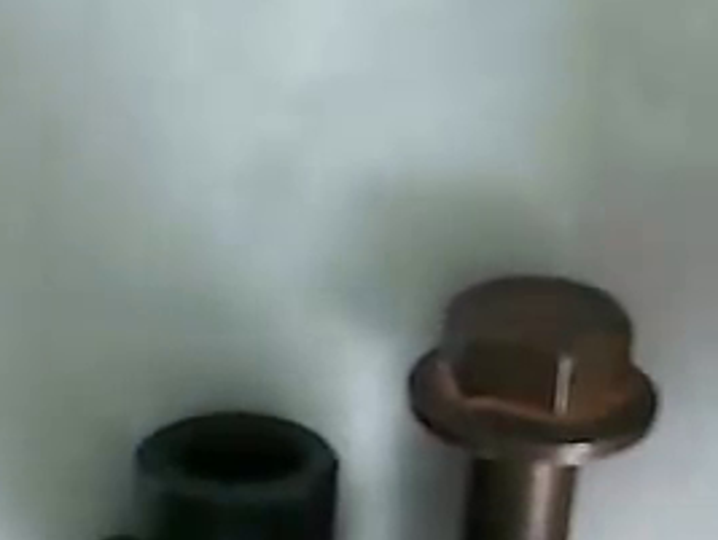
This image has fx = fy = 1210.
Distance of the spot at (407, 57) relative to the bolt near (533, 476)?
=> Somewhere around 1.7 inches.
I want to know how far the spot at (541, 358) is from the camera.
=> 4.6 inches.
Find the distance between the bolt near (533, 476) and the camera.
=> Somewhere near 4.9 inches.
